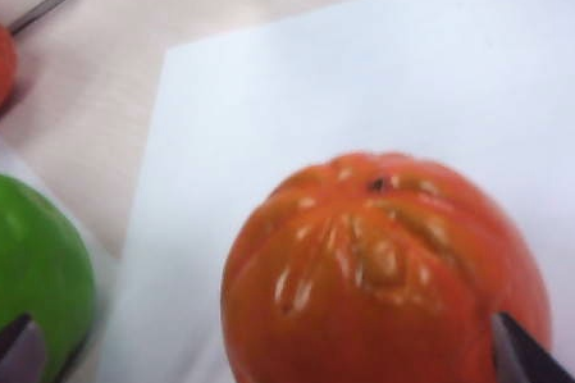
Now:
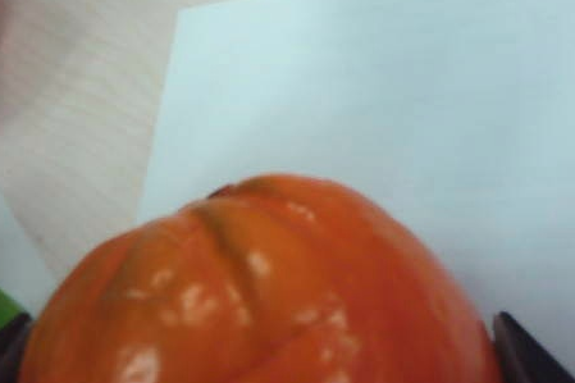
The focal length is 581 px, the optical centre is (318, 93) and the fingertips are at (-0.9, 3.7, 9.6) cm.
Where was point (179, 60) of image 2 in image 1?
[167, 81]
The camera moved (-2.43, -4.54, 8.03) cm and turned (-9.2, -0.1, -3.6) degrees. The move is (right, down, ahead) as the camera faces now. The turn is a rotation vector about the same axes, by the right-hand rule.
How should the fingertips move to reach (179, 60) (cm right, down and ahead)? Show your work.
In image 1: (167, 81)
Lens distortion: small
Without the rotation = (167, 81) rotated by (9.2, 0.1, 3.6) degrees = (169, -23)
Parallax in y = -23 - 60 = -83 px
Pixels from centre = -23 - 93 = -116 px
Depth = (focal length × move down - pixels from centre × move ahead) / parallax = (581 × (-4.54) - (-116) × 8.03) / (-83) = (-2637.74 - (-931.48)) / (-83) = -1706.26 / (-83) = 20.6 cm
Right of the camera = (x - centre x) × depth / focal length = (179 - 318) × 20.6 / 581 = -4.9 cm
Down from the camera = (y - centre y) × depth / focal length = (60 - 93) × 20.6 / 581 = -1.2 cm
Offset = (right, down, depth) - fingertips = (-4.9, -1.2, 20.6) - (-0.9, 3.7, 9.6) = (-4.0, -4.9, 11.0) cm
Would closing now pinch that exact spot? no
